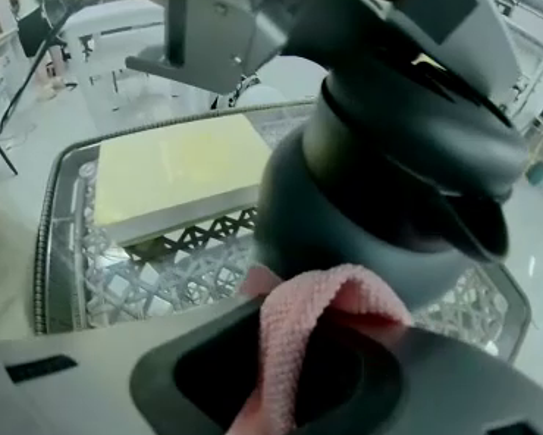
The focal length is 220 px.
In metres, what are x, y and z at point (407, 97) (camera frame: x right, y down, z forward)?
(0.067, -0.057, 0.088)

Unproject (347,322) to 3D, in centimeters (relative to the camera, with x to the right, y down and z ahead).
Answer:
(3.5, 5.0, 9.8)

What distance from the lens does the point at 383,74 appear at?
3.43 inches

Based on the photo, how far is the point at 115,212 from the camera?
20.0 centimetres

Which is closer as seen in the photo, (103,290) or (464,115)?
(464,115)

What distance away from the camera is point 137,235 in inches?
9.11

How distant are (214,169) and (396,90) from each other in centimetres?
20.8

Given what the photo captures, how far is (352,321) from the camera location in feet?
0.320

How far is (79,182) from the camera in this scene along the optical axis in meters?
0.272

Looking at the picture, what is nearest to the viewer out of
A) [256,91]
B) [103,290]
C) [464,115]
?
[464,115]

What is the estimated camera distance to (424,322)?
23.0cm

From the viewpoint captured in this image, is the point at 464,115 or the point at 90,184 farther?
the point at 90,184

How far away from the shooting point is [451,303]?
0.244m

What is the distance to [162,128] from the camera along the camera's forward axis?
282 millimetres

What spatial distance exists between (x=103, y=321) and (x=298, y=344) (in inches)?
8.54

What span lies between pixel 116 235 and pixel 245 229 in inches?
5.86

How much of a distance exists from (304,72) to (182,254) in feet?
8.695

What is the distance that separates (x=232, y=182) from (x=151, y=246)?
12.1 cm

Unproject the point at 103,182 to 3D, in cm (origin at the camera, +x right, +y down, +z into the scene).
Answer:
(-19.1, -3.4, 21.6)

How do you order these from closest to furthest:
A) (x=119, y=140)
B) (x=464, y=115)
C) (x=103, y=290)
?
(x=464, y=115), (x=103, y=290), (x=119, y=140)

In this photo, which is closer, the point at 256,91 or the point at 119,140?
the point at 119,140

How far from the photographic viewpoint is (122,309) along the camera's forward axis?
20.3 cm

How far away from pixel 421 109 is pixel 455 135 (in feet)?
0.076
